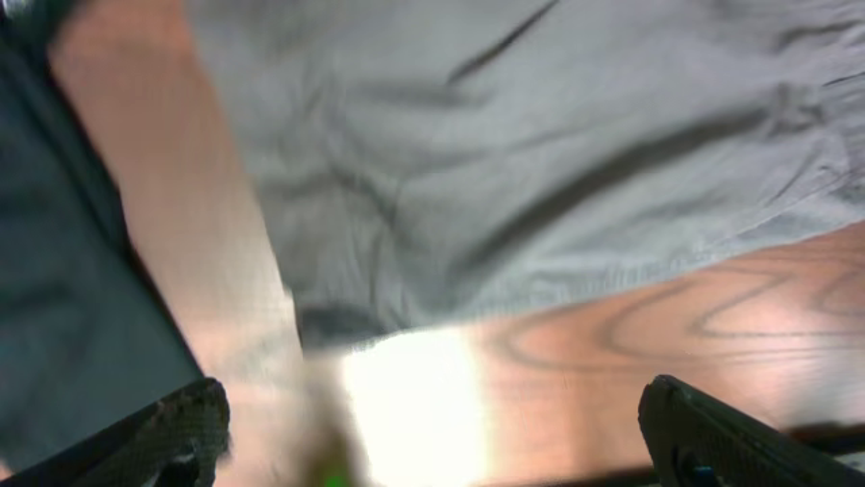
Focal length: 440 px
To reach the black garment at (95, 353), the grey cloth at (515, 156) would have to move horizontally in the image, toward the left.
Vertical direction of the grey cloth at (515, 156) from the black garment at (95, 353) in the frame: up
